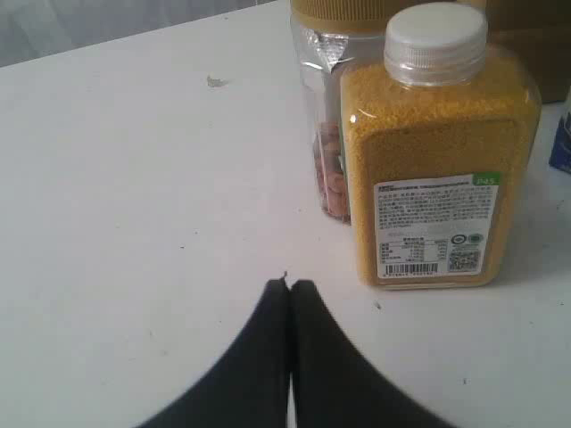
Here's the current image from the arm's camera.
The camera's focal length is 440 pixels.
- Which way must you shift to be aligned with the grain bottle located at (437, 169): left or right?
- From what I can see, right.
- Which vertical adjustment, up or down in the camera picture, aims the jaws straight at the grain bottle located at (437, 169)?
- Needs to go up.
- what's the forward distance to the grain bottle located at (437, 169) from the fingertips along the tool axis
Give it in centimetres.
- About 9.0 centimeters along the axis.
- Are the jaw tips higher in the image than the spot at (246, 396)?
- Yes.
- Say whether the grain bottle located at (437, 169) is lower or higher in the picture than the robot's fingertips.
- The grain bottle located at (437, 169) is higher in the picture.
